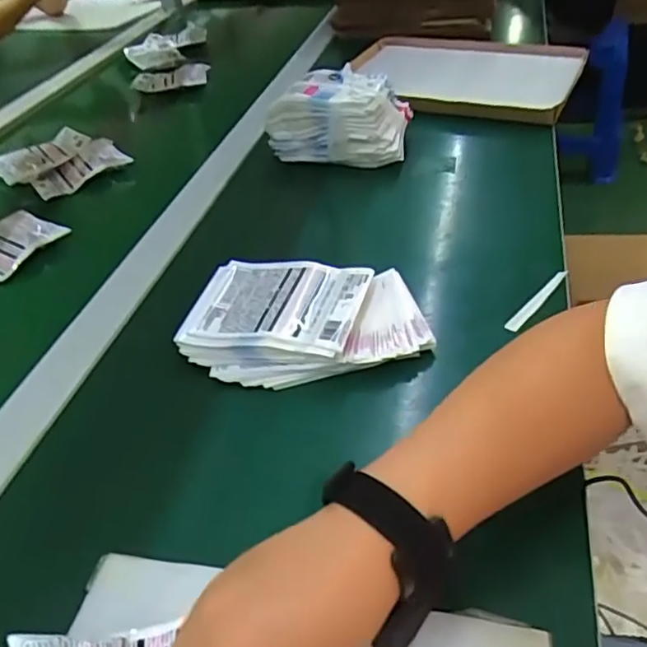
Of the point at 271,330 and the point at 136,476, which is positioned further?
the point at 136,476

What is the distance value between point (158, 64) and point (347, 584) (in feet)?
3.57

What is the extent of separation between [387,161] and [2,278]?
0.47m

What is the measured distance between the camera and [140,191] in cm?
87.0

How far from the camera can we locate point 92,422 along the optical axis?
0.58 metres

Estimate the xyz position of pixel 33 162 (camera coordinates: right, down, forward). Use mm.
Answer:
(-406, -225, 861)

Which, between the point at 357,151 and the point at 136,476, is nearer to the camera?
the point at 136,476

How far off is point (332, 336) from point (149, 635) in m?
0.24

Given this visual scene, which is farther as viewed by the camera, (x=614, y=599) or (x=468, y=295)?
(x=614, y=599)

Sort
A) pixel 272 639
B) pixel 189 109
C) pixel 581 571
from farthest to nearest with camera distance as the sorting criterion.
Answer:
pixel 189 109, pixel 581 571, pixel 272 639

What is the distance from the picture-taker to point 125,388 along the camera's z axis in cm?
56.9

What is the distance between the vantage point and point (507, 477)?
346 mm

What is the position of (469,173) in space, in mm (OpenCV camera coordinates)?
(188, -194, 793)

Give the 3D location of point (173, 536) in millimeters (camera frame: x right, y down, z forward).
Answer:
(-151, 214, 618)

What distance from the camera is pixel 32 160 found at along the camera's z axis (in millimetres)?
863

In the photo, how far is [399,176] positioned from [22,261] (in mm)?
458

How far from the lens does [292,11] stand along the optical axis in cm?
155.7

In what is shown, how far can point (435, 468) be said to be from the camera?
1.132 ft

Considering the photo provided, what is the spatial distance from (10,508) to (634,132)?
2466 mm

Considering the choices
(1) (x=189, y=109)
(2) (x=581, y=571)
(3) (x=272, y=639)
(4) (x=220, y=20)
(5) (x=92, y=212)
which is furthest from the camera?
(4) (x=220, y=20)

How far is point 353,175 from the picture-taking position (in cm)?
79.1

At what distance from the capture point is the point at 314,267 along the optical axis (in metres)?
0.55

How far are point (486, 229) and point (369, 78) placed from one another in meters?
0.25
